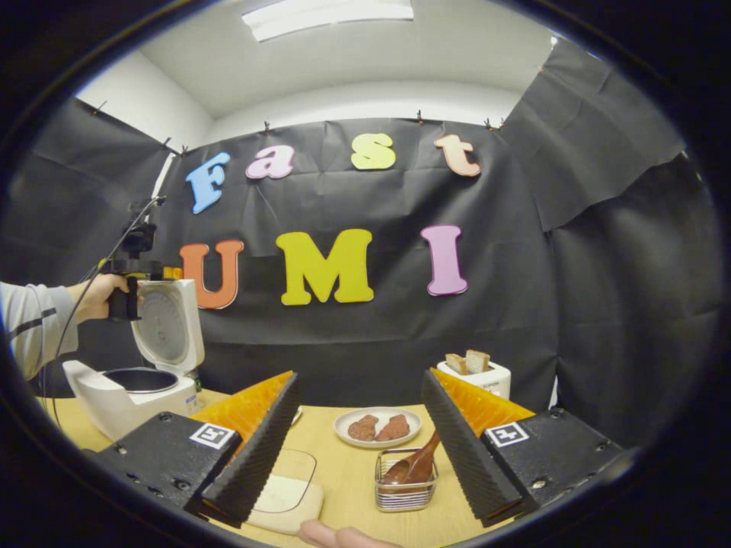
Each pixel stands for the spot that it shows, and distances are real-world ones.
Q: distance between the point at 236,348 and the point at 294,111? My estimate is 1942 mm.
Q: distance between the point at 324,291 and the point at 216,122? My estimate is 2324 mm.
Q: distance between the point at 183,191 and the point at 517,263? My estimate is 1663 mm.
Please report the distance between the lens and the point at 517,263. About 863 mm.
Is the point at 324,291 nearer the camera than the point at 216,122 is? yes
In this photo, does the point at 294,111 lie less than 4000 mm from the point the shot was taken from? yes
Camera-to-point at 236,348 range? It's roughly 843 mm from the lens.
